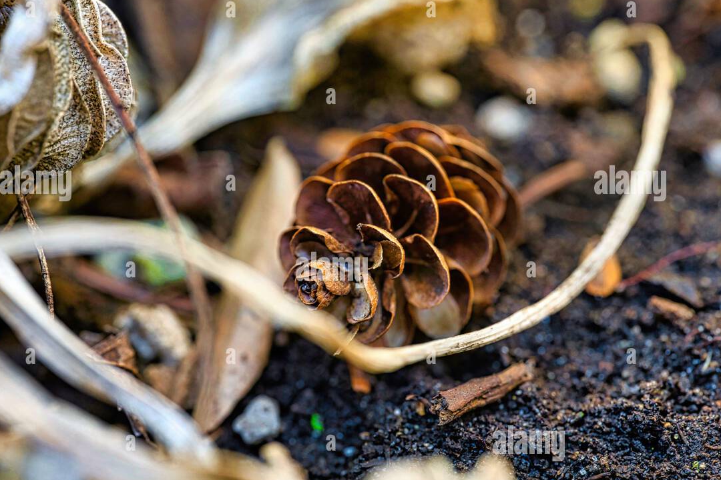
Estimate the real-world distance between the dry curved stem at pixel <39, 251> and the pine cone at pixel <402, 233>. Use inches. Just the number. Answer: 1.6
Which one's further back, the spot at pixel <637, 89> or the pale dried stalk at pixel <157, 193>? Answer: spot at pixel <637, 89>
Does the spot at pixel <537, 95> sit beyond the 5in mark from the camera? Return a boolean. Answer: true
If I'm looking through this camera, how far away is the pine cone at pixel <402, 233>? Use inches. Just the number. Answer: 5.1
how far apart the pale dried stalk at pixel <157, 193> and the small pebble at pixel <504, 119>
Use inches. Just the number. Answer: 2.5
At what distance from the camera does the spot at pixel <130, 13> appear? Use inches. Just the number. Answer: 6.8
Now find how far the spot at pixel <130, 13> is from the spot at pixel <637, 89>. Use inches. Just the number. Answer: 3.0
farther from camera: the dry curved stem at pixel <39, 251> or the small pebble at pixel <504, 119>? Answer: small pebble
